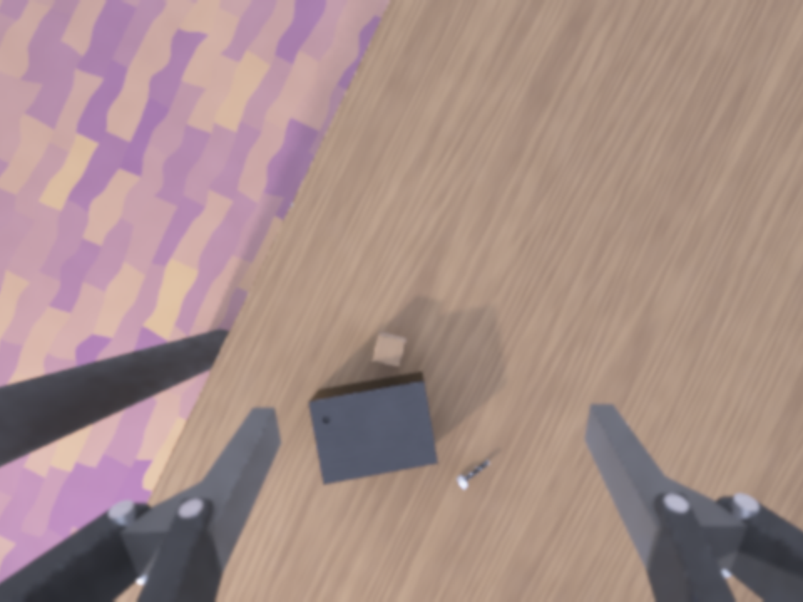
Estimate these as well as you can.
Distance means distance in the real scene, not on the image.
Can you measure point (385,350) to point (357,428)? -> 3 inches
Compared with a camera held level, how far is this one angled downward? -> 87 degrees
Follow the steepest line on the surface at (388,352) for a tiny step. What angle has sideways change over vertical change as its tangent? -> 90 degrees
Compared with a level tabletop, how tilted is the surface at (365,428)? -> 0 degrees
